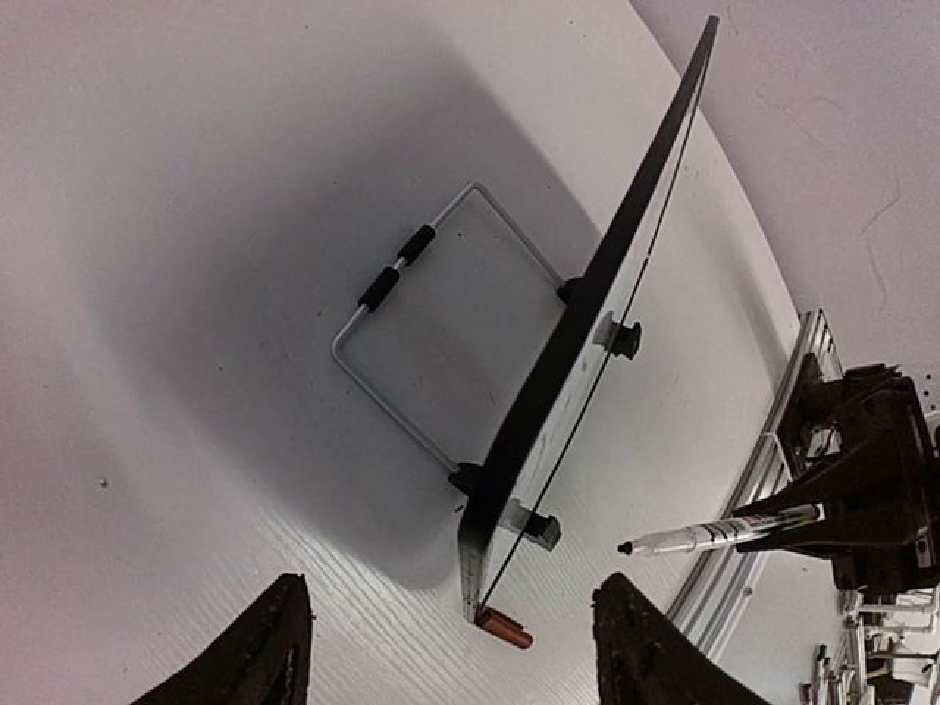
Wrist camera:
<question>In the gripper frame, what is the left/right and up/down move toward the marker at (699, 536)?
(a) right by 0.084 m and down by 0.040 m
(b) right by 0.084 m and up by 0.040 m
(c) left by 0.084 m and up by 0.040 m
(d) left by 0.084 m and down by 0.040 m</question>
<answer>a</answer>
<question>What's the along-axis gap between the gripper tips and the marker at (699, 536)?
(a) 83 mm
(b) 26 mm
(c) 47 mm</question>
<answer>c</answer>
